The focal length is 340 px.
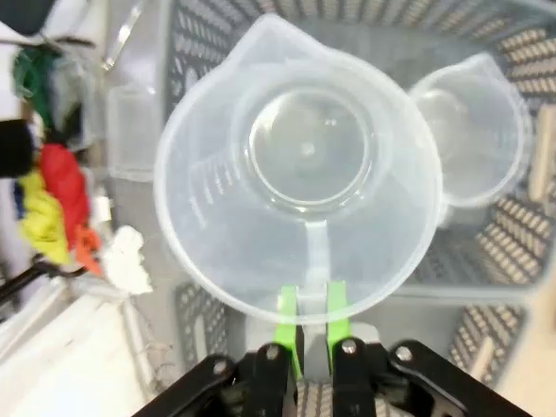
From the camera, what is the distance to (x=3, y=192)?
154.3 centimetres

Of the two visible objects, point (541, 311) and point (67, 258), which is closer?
point (541, 311)

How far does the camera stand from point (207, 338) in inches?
13.32

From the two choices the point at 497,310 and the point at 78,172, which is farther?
the point at 78,172

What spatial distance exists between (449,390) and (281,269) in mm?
92

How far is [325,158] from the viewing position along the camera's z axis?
201 mm

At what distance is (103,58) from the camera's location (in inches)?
49.03

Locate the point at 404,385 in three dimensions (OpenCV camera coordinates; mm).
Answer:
(38, 53, 88)

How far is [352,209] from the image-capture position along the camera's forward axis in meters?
0.191

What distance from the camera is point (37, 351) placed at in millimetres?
1115

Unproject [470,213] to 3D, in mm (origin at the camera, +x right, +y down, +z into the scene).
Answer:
(201, 5, 319)

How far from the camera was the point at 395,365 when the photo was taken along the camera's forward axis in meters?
0.090

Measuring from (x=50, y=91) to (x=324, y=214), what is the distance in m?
1.447

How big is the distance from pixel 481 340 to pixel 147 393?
1.863 meters

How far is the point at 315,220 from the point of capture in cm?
20.0

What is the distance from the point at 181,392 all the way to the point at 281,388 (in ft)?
0.096

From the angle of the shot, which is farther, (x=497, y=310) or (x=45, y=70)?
(x=45, y=70)

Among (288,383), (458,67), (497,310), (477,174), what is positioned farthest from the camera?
(497,310)

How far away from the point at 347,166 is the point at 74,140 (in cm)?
136.7

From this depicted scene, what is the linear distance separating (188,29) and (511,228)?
1.059ft

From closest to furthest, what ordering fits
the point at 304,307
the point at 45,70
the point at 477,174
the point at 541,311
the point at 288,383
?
the point at 288,383 → the point at 304,307 → the point at 477,174 → the point at 541,311 → the point at 45,70

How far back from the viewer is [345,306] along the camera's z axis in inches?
4.79

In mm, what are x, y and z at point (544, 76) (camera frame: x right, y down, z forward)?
(220, -111, 208)
